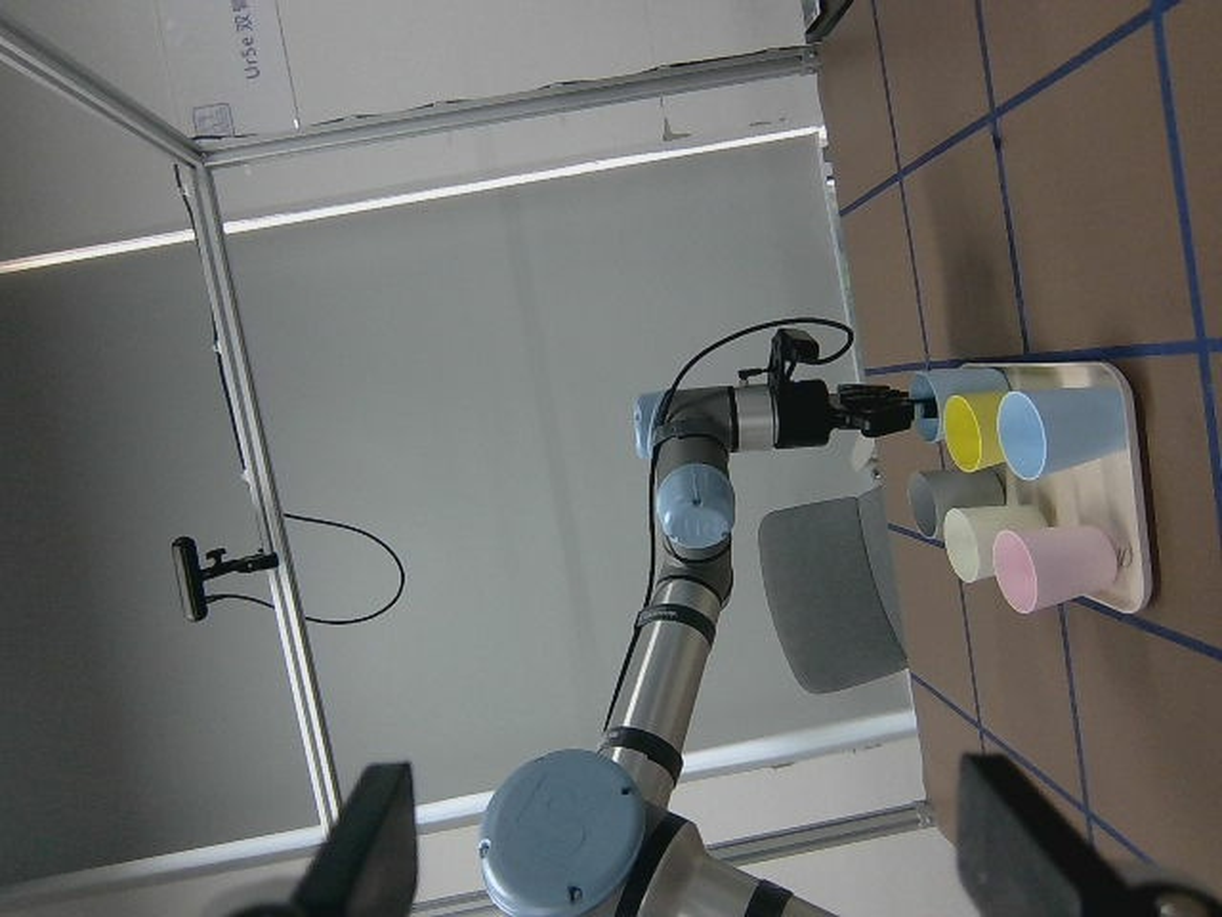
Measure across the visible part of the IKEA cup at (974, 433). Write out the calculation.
Actual size ≈ 7.4 cm
Edges: (974, 394), (974, 470)
Size in pixels = 470 − 394 = 76 px
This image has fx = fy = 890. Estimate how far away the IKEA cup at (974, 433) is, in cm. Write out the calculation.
Depth = focal length × actual size ÷ size in pixels = 890 × 7.4 ÷ 76 = 86.7 cm
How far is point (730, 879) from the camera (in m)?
0.58
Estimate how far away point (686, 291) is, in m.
2.52
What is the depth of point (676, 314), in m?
2.52
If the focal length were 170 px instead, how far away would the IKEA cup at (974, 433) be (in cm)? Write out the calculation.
Depth = focal length × actual size ÷ size in pixels = 170 × 7.4 ÷ 76 = 16.6 cm
